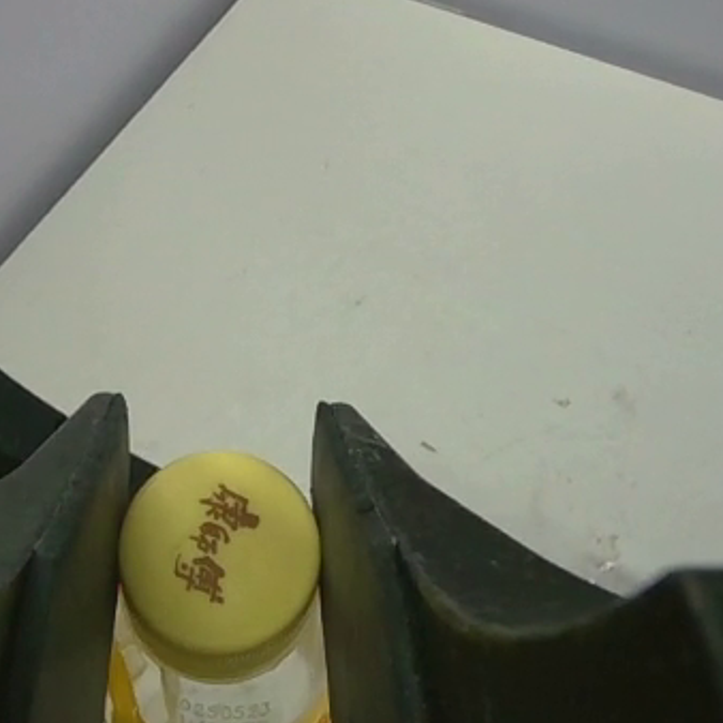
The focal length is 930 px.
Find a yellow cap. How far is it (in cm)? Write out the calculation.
Location: (221, 533)
Edges: (219, 452), (219, 679)
Size in the image = 679 - 452 = 227 px
Physical size ≈ 3.0 cm
Depth = focal length * physical size / size in the image = 930 * 3.0 / 227 = 12.3 cm
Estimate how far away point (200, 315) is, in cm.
72.0
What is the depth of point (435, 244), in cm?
70.0
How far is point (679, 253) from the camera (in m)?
0.645
